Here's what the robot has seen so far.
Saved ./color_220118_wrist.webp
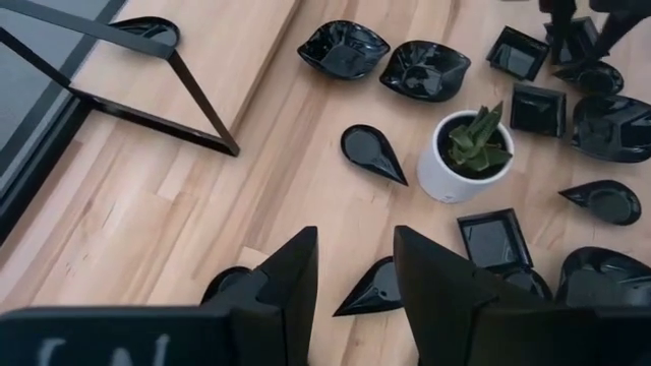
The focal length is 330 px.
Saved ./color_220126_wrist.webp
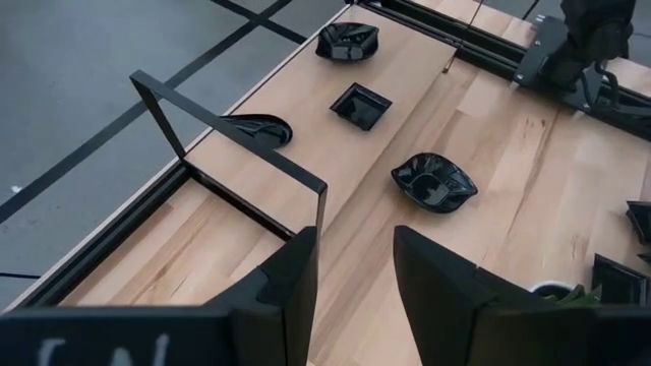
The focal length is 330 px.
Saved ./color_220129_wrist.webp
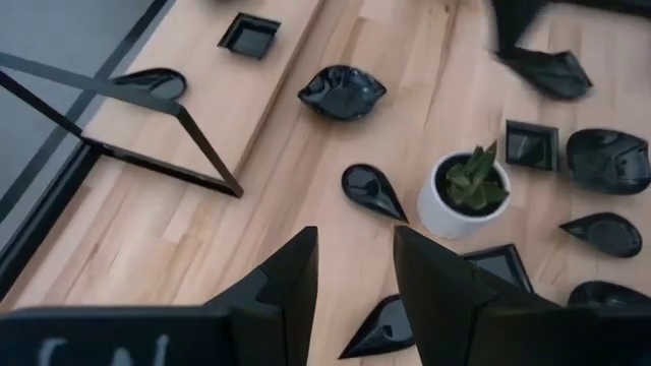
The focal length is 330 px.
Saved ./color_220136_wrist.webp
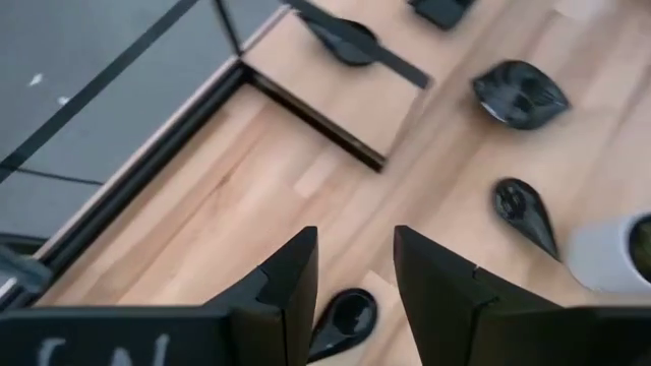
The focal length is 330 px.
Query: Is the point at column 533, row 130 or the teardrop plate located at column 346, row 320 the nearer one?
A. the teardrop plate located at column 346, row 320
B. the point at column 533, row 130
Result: A
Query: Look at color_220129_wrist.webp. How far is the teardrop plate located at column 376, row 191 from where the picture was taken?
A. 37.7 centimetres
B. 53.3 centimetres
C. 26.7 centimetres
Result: A
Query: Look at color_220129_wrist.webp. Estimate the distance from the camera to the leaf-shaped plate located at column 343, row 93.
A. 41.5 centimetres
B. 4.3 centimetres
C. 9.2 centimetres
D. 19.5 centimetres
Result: A
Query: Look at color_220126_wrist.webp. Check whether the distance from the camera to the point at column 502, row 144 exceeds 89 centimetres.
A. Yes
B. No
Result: B
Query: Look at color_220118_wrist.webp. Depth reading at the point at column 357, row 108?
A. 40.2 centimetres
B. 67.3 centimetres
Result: A
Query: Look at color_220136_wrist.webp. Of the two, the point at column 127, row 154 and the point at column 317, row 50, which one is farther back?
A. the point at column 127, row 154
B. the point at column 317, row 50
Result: A
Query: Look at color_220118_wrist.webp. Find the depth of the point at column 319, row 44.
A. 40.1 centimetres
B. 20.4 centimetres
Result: A
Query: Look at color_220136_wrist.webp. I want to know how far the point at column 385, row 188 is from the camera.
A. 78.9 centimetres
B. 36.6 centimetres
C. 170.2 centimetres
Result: B
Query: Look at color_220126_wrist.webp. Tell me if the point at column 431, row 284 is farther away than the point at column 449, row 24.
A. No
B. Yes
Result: A
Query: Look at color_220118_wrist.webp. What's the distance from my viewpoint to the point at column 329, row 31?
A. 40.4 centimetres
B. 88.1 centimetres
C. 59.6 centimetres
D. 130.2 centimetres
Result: A
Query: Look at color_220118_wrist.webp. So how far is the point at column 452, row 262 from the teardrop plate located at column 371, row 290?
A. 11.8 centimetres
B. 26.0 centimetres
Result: B
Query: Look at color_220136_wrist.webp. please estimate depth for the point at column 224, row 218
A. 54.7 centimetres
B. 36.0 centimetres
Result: B
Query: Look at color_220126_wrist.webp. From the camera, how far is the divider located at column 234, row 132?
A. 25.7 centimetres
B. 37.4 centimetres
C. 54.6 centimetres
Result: A
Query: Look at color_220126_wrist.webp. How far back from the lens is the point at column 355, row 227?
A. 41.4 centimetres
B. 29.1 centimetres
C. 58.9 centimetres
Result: A
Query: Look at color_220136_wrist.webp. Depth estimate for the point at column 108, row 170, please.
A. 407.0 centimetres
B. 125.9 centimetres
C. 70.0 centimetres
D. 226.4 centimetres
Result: B
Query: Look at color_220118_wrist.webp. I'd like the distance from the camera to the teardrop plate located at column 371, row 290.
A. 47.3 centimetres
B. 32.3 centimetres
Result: B
